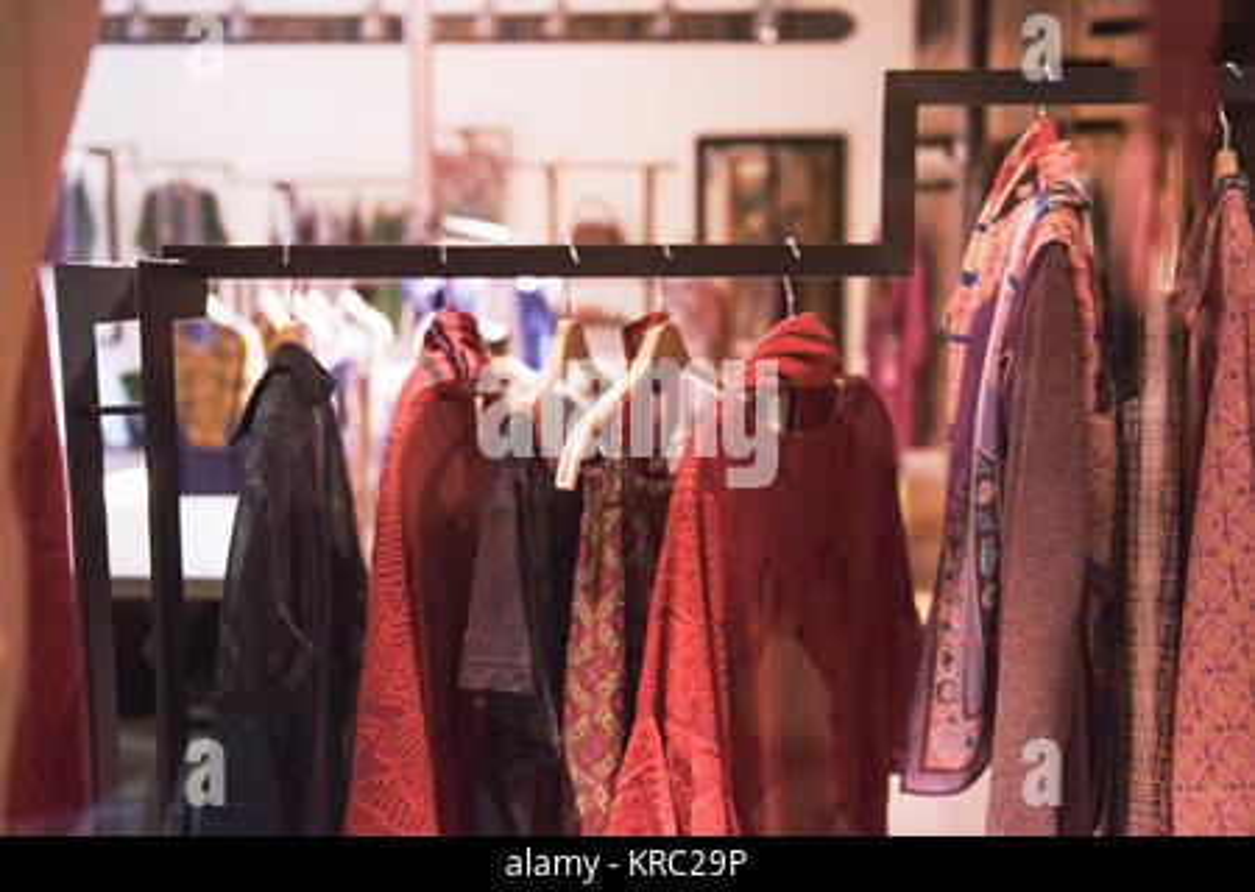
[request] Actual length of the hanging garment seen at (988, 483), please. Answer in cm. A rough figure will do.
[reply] Maybe 91 cm.
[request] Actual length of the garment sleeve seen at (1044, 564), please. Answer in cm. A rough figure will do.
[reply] Maybe 72 cm.
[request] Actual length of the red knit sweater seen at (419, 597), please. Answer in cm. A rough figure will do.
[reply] Maybe 70 cm.
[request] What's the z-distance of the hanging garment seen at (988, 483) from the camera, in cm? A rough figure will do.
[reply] Roughly 208 cm from the viewpoint.
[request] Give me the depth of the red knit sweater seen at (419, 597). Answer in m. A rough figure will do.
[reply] The depth is 2.15 m.
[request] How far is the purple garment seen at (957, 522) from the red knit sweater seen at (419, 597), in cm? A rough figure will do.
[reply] Looks like 71 cm.
